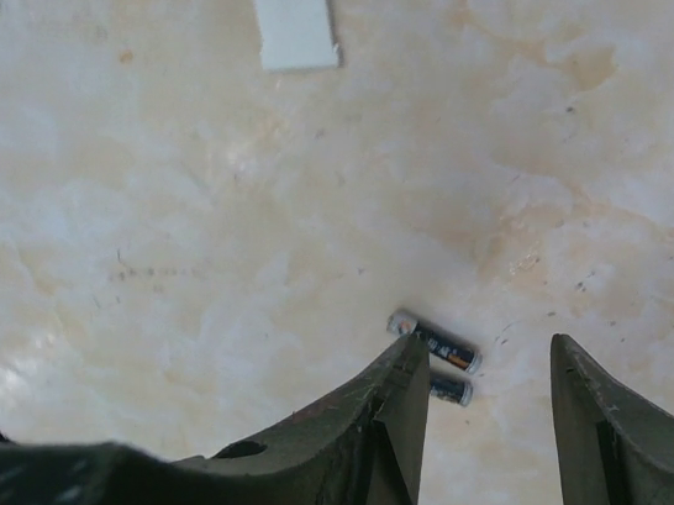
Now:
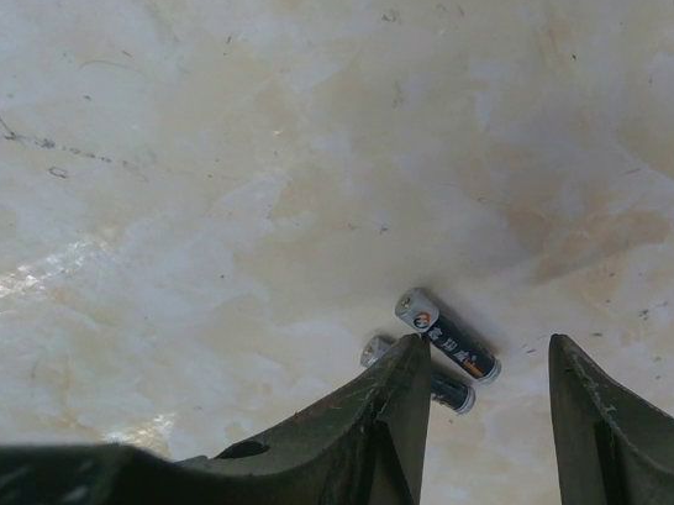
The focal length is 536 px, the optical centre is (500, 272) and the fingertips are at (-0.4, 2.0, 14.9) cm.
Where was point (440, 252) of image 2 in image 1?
[404, 277]
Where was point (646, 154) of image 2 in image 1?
[519, 165]
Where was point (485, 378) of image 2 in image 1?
[470, 368]
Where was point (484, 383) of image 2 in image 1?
[475, 375]
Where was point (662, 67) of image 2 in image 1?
[500, 106]
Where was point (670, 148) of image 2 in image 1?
[534, 155]
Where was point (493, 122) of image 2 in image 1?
[405, 176]
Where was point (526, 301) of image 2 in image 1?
[482, 300]
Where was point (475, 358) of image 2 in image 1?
[457, 352]
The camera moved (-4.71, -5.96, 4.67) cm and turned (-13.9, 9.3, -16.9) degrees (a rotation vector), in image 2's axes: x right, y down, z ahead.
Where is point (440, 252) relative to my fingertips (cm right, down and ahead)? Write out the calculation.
Match in image 1: (404, 277)
Lens distortion: small
Corrected for the turn = (404, 277) rotated by (13.9, -9.3, 16.9) degrees = (329, 99)
Disparity in y = 99 - 252 = -153 px
Pixels from centre = 99 - 272 = -173 px
Depth = (focal length × move down - pixels from centre × move ahead) / disparity = (536 × (-5.96) - (-173) × 4.67) / (-153) = (-3194.56 - (-807.91)) / (-153) = -2386.65 / (-153) = 15.6 cm
Right of the camera = (x - centre x) × depth / focal length = (440 - 500) × 15.6 / 536 = -1.7 cm
Down from the camera = (y - centre y) × depth / focal length = (252 - 272) × 15.6 / 536 = -0.6 cm
From the fingertips = (right, down, depth) - fingertips = (-1.7, -0.6, 15.6) - (-0.4, 2.0, 14.9) = (-1.3, -2.6, 0.7) cm
Between the fingers? no
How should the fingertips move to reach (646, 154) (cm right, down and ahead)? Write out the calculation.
Match in image 1: (519, 165)
Lens distortion: small
Corrected for the turn = (519, 165) rotated by (13.9, -9.3, 16.9) degrees = (484, 19)
Disparity in x = 484 - 646 = -162 px
Pixels from centre = 484 - 500 = -16 px
Depth = (focal length × move right - pixels from centre × move ahead) / disparity = (536 × (-4.71) - (-16) × 4.67) / (-162) = (-2524.56 - (-74.72)) / (-162) = -2449.84 / (-162) = 15.1 cm
Right of the camera = (x - centre x) × depth / focal length = (646 - 500) × 15.1 / 536 = 4.1 cm
Down from the camera = (y - centre y) × depth / focal length = (154 - 272) × 15.1 / 536 = -3.3 cm
From the fingertips = (right, down, depth) - fingertips = (4.1, -3.3, 15.1) - (-0.4, 2.0, 14.9) = (4.5, -5.3, 0.2) cm
Between the fingers? no
